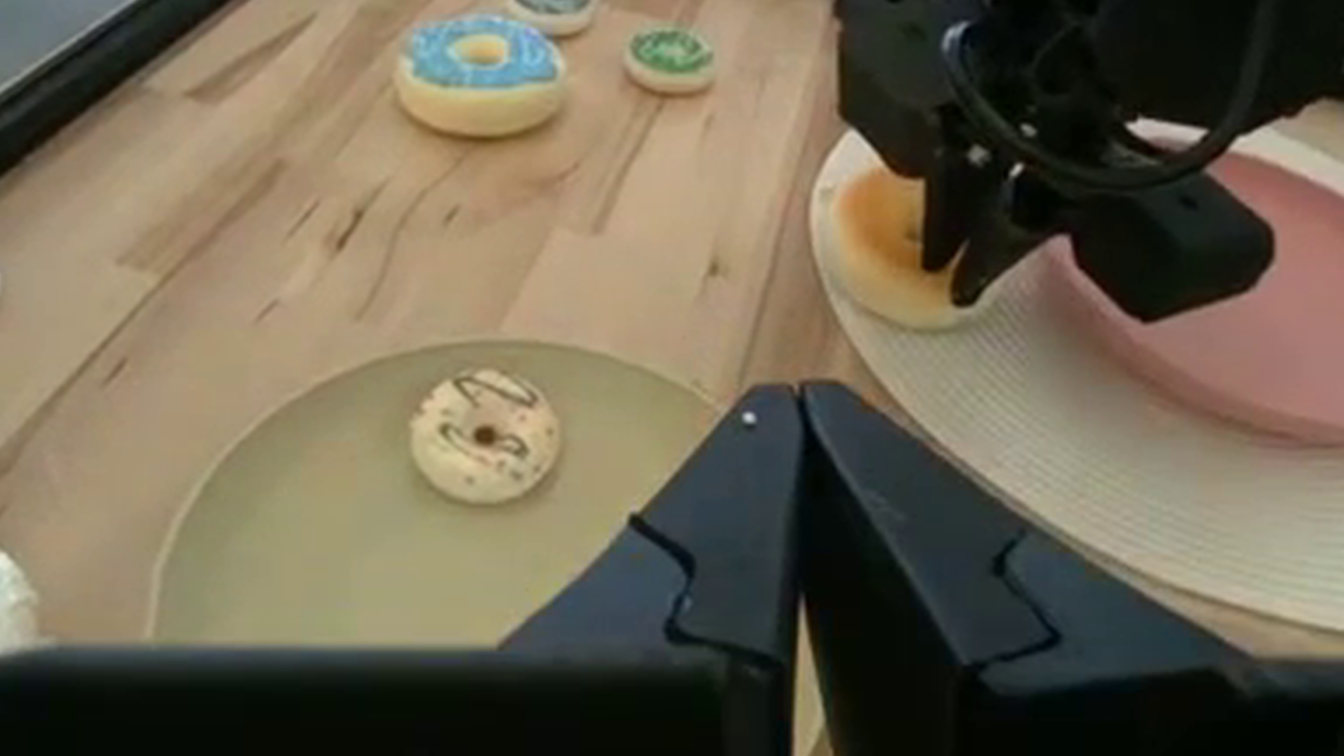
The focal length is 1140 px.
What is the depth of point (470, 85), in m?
0.537
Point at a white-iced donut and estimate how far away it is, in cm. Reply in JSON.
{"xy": [547, 1], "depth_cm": 64.6}
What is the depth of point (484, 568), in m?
0.354
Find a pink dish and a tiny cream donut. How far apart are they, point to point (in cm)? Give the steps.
Pink dish: at (1335, 358), depth ≈ 49.1 cm
Tiny cream donut: at (488, 425), depth ≈ 38.0 cm
Offset in the image plane ≈ 34.8 cm
Depth offset = 49.1 - 38.0 = 11.1 cm
Straight-line distance = √(offset in the image plane² + depth offset²) = √(34.8² + 11.1²) = 36.5 cm
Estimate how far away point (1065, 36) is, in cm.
35.3
